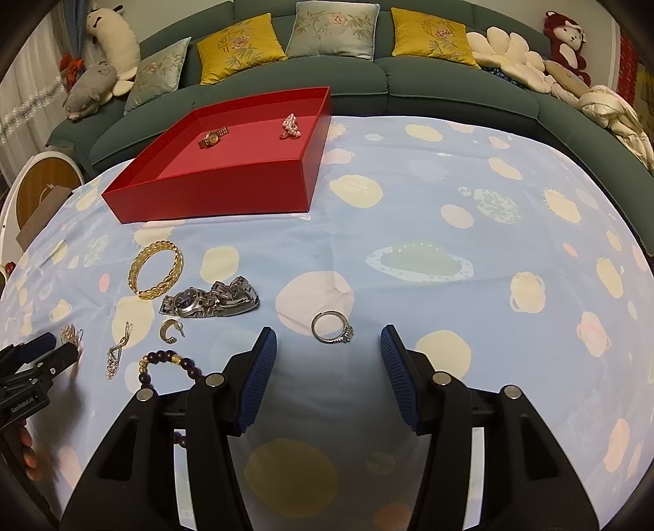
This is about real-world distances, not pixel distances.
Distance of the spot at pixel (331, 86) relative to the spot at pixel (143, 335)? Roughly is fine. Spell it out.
eighty-five centimetres
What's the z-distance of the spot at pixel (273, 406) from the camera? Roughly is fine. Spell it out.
twelve centimetres
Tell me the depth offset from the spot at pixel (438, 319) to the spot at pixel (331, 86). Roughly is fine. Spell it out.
fifty-four centimetres
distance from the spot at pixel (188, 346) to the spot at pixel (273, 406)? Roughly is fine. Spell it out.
seven centimetres
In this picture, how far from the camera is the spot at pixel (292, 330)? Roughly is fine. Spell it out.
fourteen centimetres
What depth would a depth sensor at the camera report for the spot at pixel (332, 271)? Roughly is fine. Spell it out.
seventeen centimetres
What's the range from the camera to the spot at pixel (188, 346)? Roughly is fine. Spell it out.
fourteen centimetres
